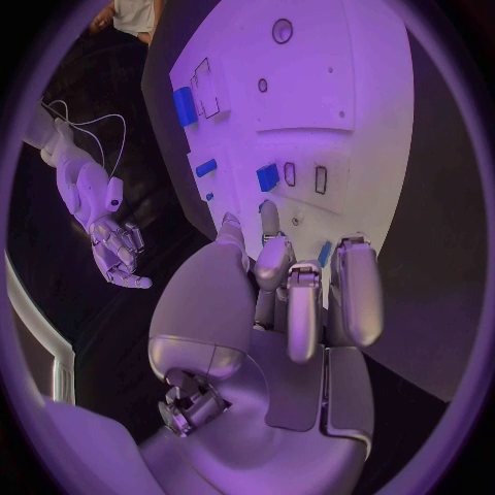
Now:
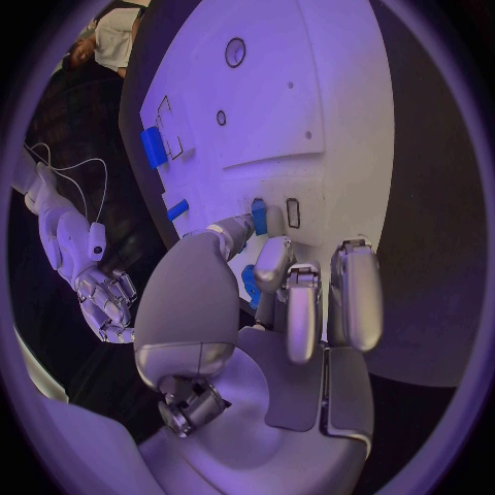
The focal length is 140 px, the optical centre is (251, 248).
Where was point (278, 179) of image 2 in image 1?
[311, 148]
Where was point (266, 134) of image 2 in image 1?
[304, 107]
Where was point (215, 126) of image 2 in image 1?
[255, 92]
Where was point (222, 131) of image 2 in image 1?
[262, 97]
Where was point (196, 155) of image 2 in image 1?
[231, 117]
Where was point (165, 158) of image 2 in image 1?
[196, 118]
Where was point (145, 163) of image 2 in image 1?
[171, 124]
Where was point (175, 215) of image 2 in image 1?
[203, 172]
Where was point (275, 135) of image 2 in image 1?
[313, 109]
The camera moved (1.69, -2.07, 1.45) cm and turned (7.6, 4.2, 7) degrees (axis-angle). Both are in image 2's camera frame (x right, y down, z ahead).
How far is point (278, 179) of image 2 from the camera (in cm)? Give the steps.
In image 1: (311, 148)
Lens distortion: too large to triangulate
Depth by eye ≈ 11.6 cm
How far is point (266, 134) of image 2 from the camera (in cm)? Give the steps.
In image 1: (304, 107)
Lens distortion: too large to triangulate
Depth by eye ≈ 10.0 cm
